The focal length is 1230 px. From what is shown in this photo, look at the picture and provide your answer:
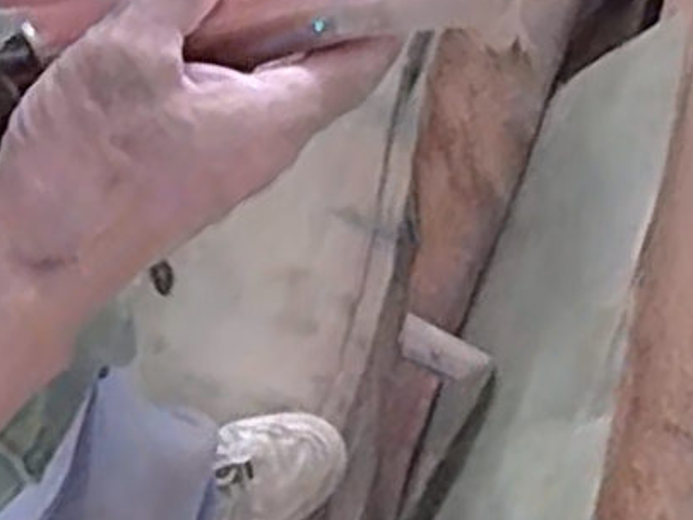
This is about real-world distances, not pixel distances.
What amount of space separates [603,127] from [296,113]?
1.15 m

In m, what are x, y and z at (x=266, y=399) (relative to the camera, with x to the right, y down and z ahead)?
(-0.085, 0.147, 1.345)

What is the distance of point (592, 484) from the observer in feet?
3.83

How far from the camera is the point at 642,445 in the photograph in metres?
1.24

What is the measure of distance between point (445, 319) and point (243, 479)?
36.9 cm

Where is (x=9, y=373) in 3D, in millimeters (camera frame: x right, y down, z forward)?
(-87, 29, 332)

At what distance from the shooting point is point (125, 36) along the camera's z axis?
33.5 cm

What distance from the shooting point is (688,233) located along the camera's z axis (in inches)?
51.00

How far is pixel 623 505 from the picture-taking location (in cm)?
121.6

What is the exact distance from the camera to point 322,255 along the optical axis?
4.375 ft

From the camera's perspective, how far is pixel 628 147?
1.40 meters

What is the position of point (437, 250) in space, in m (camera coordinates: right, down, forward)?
(0.111, -0.012, 1.498)

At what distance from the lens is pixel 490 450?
1.36 meters

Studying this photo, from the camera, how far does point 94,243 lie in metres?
0.34

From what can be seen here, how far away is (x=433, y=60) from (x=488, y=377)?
383 mm
